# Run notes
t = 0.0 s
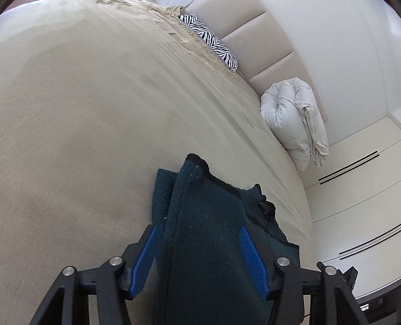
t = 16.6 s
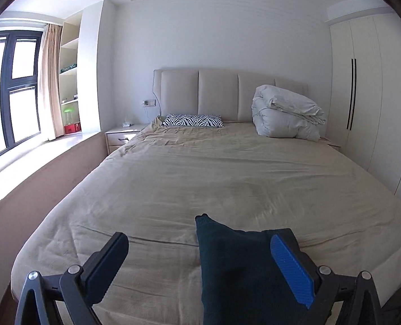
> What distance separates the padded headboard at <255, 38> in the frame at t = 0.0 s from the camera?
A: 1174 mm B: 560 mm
A
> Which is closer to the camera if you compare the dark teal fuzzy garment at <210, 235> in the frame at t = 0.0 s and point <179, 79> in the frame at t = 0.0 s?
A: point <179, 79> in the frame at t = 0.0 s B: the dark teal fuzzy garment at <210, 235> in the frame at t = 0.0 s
B
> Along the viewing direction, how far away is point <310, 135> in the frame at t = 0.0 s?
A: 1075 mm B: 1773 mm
A
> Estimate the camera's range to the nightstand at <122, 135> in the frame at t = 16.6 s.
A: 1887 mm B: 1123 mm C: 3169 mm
A
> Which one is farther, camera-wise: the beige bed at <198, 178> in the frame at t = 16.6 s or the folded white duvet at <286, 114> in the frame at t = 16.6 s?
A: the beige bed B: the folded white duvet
B
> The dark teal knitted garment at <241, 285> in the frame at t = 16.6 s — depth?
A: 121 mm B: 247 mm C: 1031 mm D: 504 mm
B
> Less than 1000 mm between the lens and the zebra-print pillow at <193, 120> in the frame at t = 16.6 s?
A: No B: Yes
A
